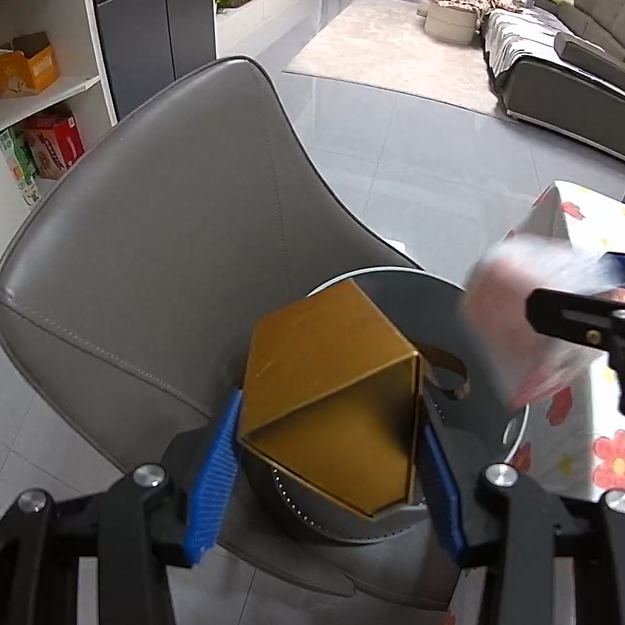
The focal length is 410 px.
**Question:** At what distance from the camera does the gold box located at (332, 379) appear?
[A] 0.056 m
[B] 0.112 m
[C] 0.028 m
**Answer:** B

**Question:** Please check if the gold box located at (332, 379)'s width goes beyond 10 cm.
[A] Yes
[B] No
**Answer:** B

